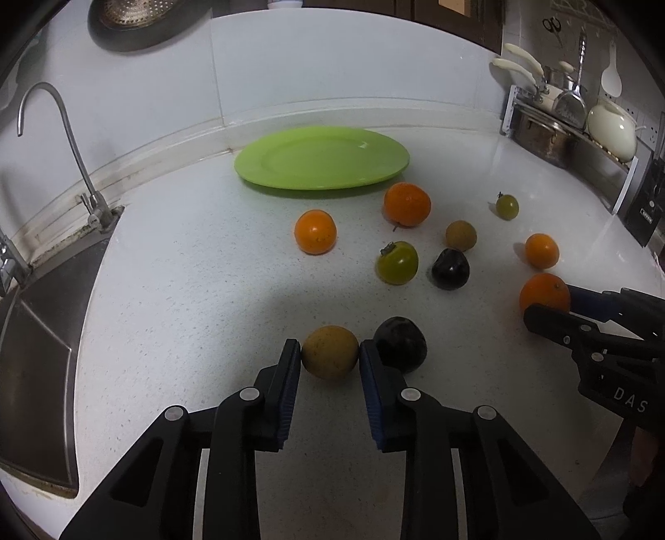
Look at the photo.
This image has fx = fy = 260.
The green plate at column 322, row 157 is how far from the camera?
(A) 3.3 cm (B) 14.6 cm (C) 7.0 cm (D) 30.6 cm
(D)
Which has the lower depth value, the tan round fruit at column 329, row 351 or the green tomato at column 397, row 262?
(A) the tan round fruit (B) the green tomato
(A)
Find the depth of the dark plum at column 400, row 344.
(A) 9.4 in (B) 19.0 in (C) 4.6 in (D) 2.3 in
(C)
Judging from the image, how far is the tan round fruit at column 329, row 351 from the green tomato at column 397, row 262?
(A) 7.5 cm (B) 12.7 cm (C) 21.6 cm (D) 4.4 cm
(A)
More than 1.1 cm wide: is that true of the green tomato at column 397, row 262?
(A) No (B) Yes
(B)
